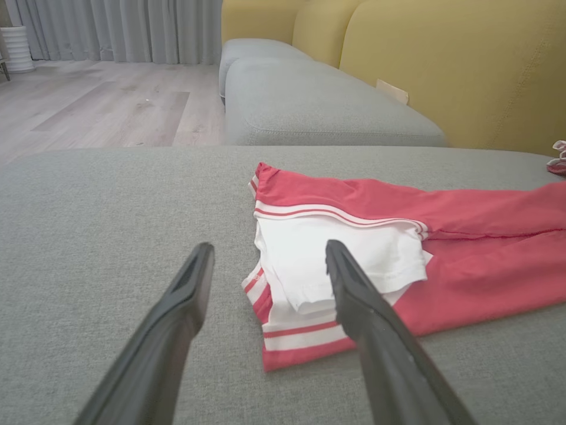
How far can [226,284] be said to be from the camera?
220mm

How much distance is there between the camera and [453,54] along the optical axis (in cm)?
81.8

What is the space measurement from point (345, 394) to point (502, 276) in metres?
0.166

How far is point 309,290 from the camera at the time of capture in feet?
0.615

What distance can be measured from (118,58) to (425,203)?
13.083ft

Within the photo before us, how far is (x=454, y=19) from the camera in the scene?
82.2 cm

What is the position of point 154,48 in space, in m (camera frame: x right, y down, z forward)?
(-1.482, -1.886, 3.263)

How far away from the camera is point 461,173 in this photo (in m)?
0.424

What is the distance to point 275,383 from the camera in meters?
0.171

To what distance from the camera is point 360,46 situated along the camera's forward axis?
1.379 metres

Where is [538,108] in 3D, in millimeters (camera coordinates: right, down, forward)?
(583, -238, 669)

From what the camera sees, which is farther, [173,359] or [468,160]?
[468,160]

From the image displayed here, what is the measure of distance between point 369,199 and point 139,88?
2517 mm

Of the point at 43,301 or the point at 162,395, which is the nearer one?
the point at 162,395

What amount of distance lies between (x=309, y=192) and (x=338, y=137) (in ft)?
1.511

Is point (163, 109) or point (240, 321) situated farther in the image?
point (163, 109)

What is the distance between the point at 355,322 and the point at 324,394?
0.398 ft

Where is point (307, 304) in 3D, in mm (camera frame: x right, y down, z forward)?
(15, 57, 179)

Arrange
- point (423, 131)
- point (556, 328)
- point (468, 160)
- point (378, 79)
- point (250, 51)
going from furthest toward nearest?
point (250, 51), point (378, 79), point (423, 131), point (468, 160), point (556, 328)

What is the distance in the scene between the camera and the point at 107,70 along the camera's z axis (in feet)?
9.093

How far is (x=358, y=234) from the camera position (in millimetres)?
253

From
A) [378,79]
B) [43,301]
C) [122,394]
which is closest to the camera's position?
[122,394]

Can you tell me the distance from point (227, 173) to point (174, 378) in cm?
31.3
